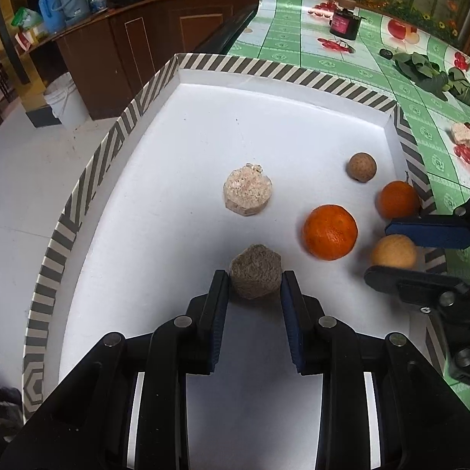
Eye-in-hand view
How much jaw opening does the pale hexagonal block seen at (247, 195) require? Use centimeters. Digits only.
3.1
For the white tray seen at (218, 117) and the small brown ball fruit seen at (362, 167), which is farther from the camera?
white tray
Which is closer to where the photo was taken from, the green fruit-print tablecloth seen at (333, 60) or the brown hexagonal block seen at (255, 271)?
brown hexagonal block
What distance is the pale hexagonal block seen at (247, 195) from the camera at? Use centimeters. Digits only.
13.7
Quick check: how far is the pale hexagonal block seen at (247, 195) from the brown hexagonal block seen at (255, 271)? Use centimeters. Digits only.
4.6
